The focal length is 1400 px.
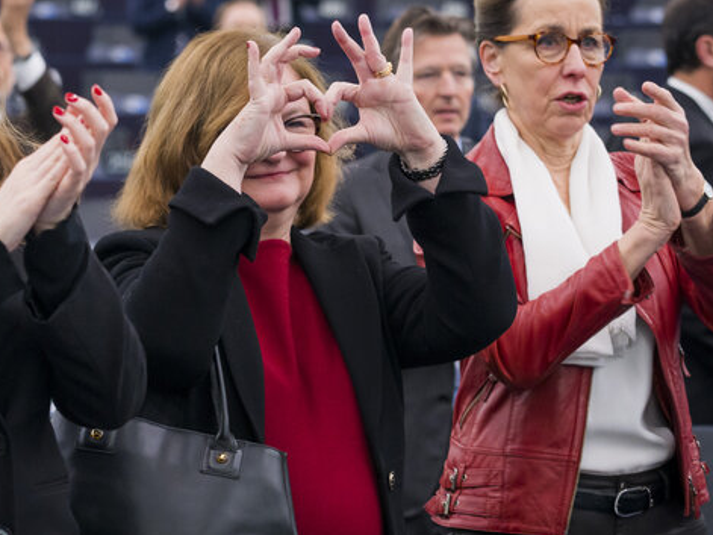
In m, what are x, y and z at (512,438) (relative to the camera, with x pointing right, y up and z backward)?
(0.23, -0.26, -2.12)

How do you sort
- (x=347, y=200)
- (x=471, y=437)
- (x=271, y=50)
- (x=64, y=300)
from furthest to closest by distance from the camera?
1. (x=347, y=200)
2. (x=471, y=437)
3. (x=271, y=50)
4. (x=64, y=300)

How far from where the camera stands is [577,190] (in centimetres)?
225

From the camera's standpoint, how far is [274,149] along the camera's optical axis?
6.13 feet

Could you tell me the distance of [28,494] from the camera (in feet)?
5.07

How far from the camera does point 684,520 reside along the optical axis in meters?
2.16

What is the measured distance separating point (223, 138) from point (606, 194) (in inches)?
28.3

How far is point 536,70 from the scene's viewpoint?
2.25m

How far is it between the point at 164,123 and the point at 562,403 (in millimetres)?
723

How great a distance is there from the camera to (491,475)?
211 centimetres

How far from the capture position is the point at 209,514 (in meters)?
1.72

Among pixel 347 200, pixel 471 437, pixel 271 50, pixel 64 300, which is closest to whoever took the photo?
pixel 64 300

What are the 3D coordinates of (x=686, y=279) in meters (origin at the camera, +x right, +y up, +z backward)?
(0.52, -0.02, -2.25)

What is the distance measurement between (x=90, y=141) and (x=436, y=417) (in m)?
1.41

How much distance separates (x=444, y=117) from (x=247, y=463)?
1.83m

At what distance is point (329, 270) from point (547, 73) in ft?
1.73

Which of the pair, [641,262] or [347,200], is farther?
[347,200]

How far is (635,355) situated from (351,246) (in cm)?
48

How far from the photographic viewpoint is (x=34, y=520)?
1546 millimetres

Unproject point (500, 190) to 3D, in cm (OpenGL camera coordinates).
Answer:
(23, 12, -222)

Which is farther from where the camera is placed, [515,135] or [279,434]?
[515,135]

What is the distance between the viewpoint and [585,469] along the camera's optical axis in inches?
83.3
